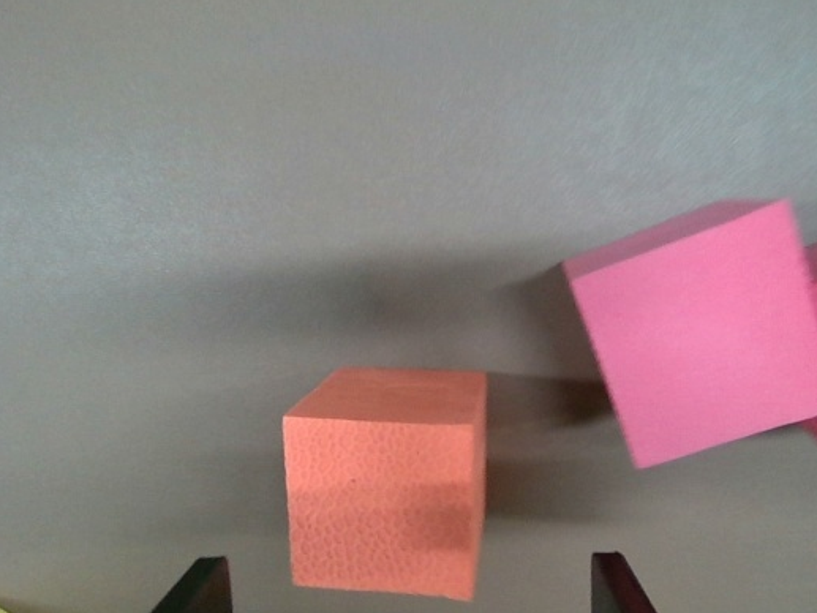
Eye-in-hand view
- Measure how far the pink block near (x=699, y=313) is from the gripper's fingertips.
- ~10 centimetres.
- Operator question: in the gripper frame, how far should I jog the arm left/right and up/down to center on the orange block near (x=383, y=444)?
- 1 centimetre to the left, 3 centimetres up.
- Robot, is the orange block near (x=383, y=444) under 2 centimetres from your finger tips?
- No.
